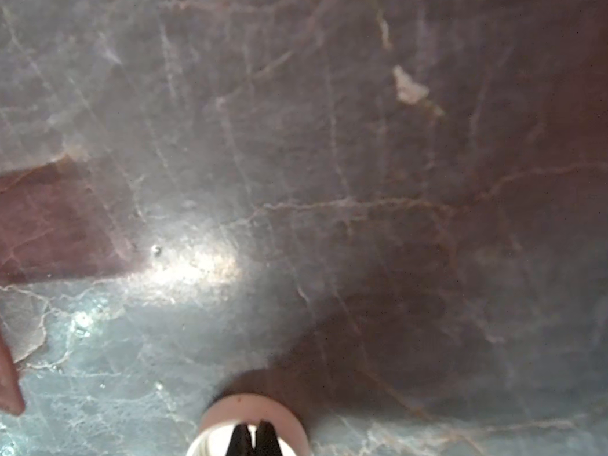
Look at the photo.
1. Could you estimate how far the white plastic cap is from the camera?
Depth: 0.10 meters.
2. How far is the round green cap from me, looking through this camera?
The camera can't see the round green cap from here.
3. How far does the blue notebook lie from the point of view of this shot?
No blue notebook in view, so I can't say.
